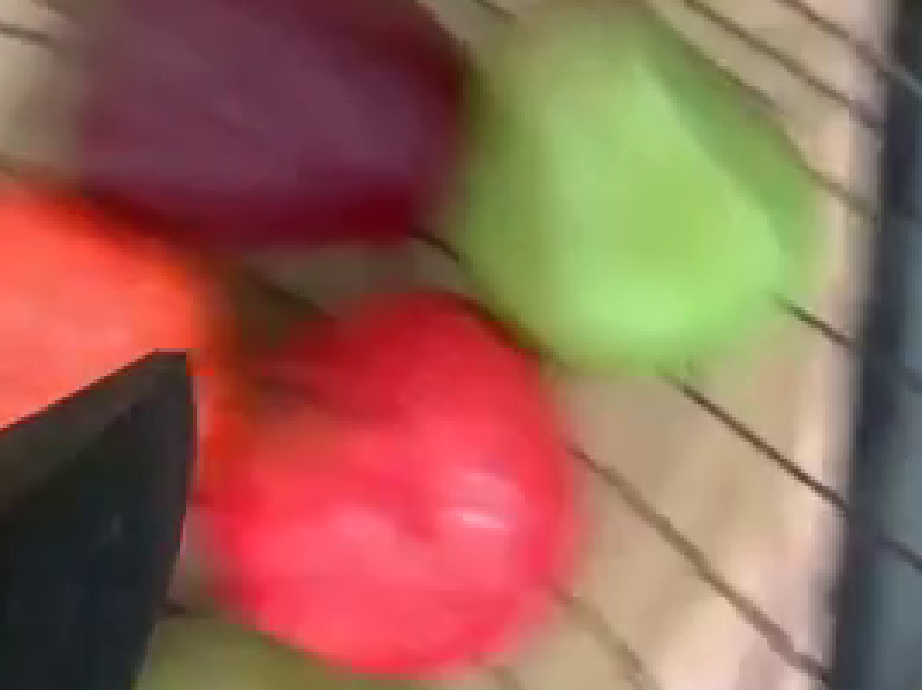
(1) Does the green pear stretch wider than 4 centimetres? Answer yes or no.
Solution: Yes.
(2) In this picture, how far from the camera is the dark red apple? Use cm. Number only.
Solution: 20.4
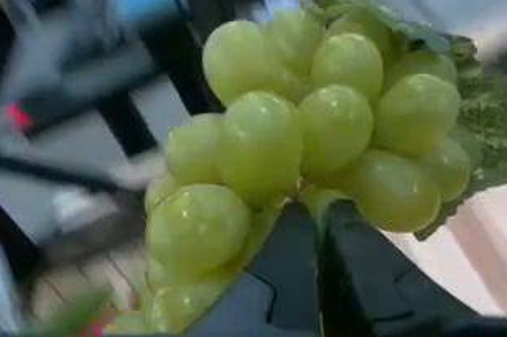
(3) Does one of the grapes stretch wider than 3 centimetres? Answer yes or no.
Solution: No.
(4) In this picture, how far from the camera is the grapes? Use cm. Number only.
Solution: 11.5
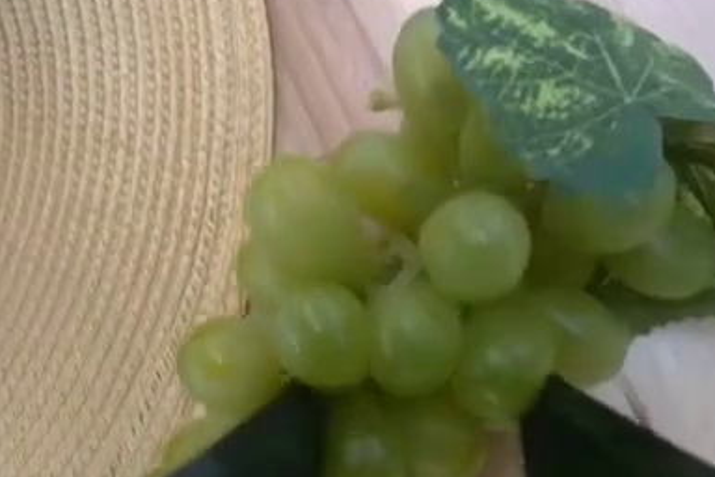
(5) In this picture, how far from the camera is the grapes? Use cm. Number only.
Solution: 9.7
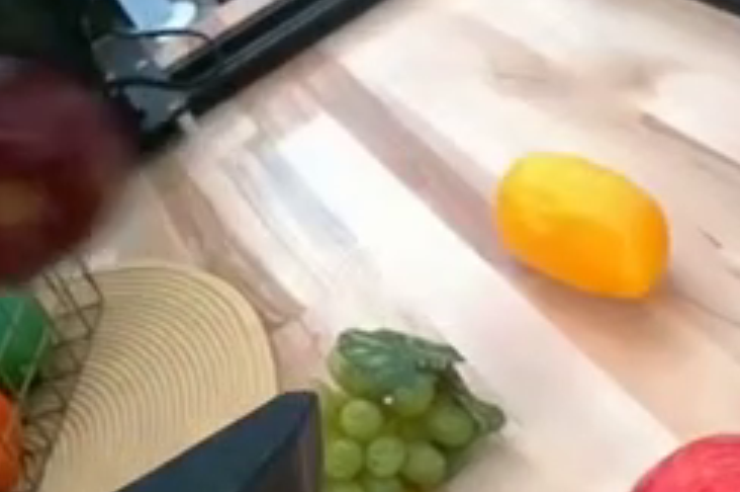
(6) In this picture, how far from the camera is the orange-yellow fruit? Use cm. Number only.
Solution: 44.9
